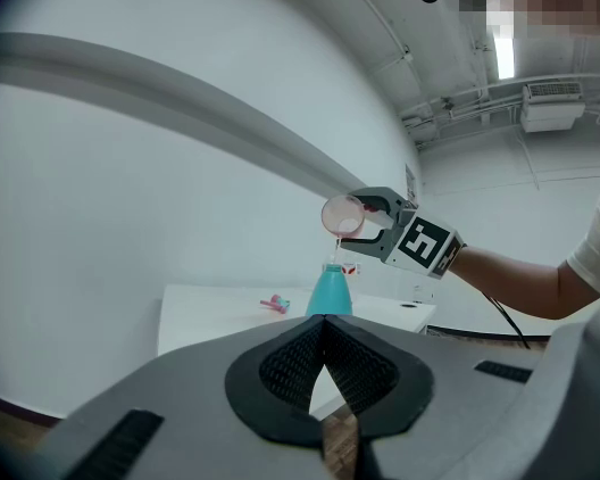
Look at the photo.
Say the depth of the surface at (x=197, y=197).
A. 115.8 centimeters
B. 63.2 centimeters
B
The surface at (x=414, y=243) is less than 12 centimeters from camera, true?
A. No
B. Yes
A
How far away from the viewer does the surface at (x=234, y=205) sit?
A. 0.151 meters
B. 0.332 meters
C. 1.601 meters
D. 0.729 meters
D
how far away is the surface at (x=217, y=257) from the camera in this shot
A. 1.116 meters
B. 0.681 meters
B
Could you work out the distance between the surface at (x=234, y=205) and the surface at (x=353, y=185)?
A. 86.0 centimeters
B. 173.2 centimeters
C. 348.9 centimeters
A
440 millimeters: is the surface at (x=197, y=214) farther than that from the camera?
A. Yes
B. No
A
